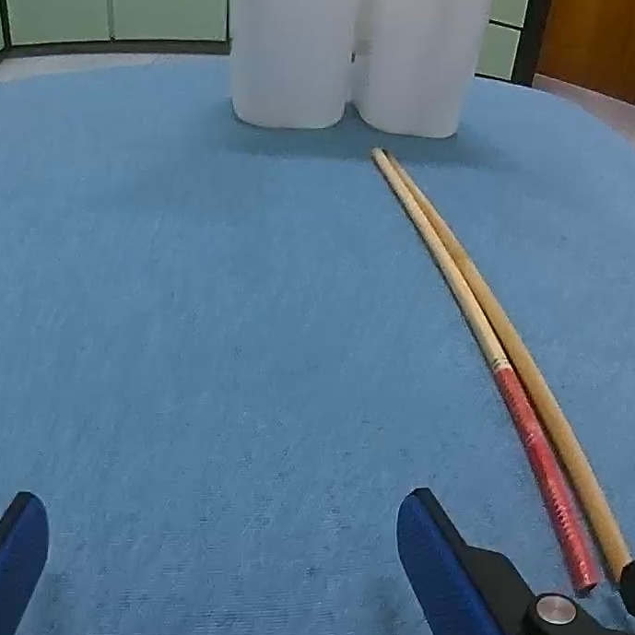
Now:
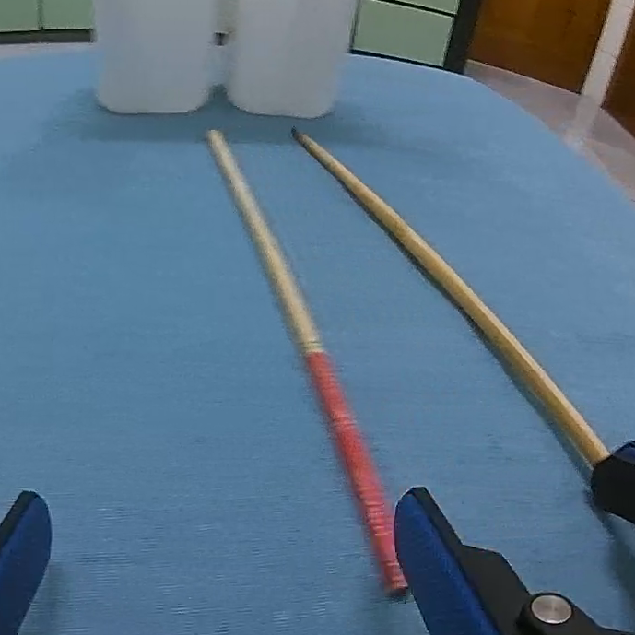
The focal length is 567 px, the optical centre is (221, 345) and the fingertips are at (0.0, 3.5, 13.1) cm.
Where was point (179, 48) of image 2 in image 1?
[315, 64]
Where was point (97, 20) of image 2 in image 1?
[233, 34]
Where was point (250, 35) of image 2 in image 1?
[384, 54]
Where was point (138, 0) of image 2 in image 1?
[277, 14]
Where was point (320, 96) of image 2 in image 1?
[448, 117]
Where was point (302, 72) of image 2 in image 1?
[432, 93]
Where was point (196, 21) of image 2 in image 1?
[334, 38]
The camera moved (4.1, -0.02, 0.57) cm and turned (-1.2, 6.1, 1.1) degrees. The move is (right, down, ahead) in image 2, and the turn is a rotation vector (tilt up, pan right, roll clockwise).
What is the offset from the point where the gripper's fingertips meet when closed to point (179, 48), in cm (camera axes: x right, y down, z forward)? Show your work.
Match in image 1: (315, 64)
Lens distortion: too large to triangulate
Depth: about 26.9 cm
Right of the camera: about -2.2 cm
Down from the camera: about -15.7 cm
Offset = (right, down, depth) - fingertips = (-2.2, -15.7, 26.9) - (0.0, 3.5, 13.1) = (-2.2, -19.2, 13.8) cm
Between the fingers? no
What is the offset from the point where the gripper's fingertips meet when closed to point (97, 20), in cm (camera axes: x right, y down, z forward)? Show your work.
Match in image 1: (233, 34)
Lens distortion: too large to triangulate
Depth: about 26.0 cm
Right of the camera: about -6.6 cm
Down from the camera: about -17.3 cm
Offset = (right, down, depth) - fingertips = (-6.6, -17.3, 26.0) - (0.0, 3.5, 13.1) = (-6.6, -20.8, 12.9) cm
Between the fingers? no
